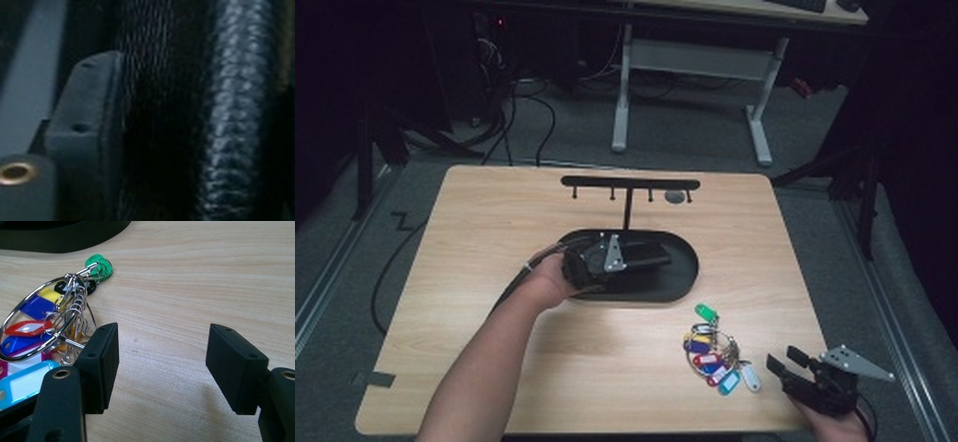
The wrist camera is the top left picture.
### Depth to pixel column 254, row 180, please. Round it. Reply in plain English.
That's 9 cm.

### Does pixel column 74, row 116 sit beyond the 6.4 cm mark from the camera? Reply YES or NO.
YES.

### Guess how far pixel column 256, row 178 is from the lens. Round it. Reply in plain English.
Approximately 9 cm.

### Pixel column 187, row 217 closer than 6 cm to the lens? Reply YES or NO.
NO.

